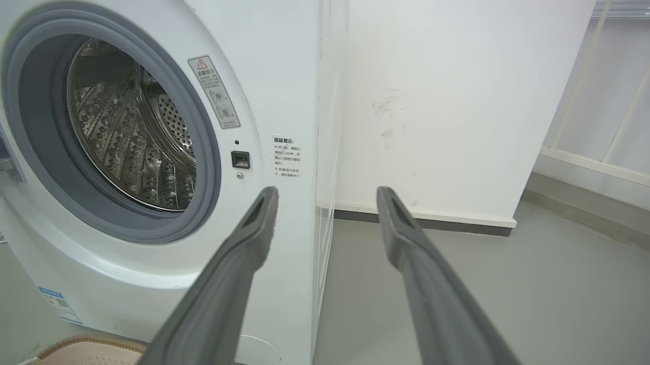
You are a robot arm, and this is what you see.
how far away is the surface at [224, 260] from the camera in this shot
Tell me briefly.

That's 7.4 centimeters.

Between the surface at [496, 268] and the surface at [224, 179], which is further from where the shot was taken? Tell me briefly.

The surface at [496, 268] is deeper.

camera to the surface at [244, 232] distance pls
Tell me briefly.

Somewhere near 8.5 centimeters.

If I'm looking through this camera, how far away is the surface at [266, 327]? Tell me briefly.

About 43.7 centimeters from the camera.

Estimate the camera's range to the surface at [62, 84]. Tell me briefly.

38.8 centimeters from the camera.

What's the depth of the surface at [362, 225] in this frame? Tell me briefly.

It's roughly 100.6 centimeters from the lens.

